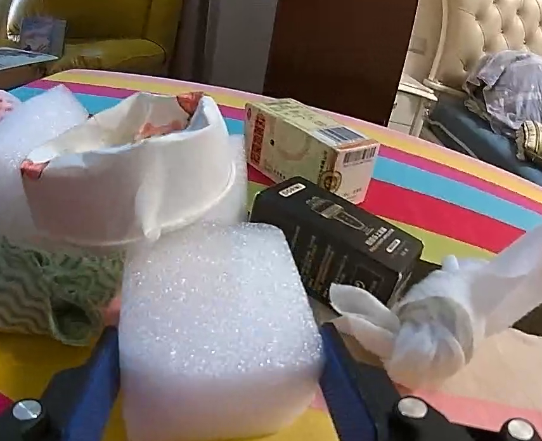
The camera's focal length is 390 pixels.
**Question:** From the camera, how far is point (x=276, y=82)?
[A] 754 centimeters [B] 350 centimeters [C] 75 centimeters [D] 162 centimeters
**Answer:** [C]

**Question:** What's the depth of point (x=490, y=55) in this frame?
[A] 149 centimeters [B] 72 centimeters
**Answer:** [A]

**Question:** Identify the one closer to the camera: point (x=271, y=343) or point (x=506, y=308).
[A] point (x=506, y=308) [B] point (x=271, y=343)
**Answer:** [B]

